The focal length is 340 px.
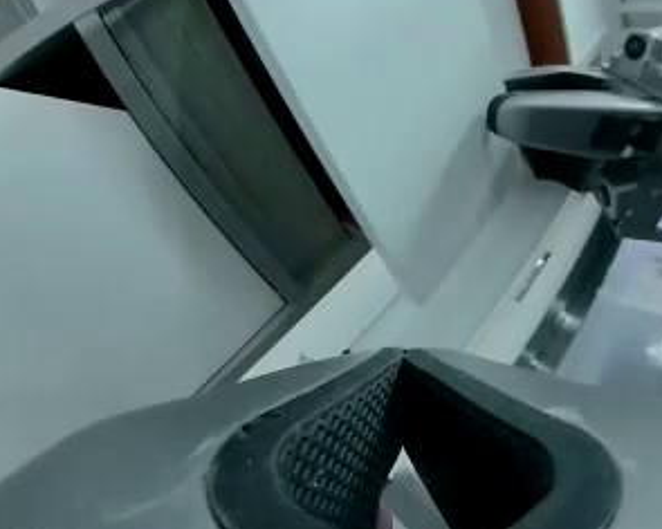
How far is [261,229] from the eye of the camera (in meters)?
0.208

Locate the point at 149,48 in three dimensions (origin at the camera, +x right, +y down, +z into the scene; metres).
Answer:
(-0.095, -0.101, 0.141)

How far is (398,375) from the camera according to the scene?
108 millimetres

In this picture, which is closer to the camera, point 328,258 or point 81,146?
point 81,146

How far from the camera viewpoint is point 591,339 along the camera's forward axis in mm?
1578

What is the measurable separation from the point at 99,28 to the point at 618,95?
0.273m

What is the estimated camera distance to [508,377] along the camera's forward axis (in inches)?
3.37

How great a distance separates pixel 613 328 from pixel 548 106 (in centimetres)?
207.8

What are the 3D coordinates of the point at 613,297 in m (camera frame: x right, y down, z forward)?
(1.614, 0.277, 1.603)

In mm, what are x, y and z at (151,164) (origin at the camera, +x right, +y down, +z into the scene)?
(-91, -46, 159)

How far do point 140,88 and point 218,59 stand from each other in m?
0.045

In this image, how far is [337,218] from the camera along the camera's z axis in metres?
0.236

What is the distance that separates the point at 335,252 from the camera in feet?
0.804

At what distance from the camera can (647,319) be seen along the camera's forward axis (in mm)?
1474

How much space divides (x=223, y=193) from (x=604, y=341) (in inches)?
83.38

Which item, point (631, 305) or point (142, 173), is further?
point (631, 305)

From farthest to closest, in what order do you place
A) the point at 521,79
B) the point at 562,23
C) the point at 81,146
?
the point at 562,23 → the point at 521,79 → the point at 81,146

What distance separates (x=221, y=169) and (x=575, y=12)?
5.365ft

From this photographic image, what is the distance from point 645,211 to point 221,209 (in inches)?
10.67

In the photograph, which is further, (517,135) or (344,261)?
(344,261)

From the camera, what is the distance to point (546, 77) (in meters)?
0.168

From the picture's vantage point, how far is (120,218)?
163 mm

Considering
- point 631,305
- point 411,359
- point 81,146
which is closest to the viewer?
point 411,359
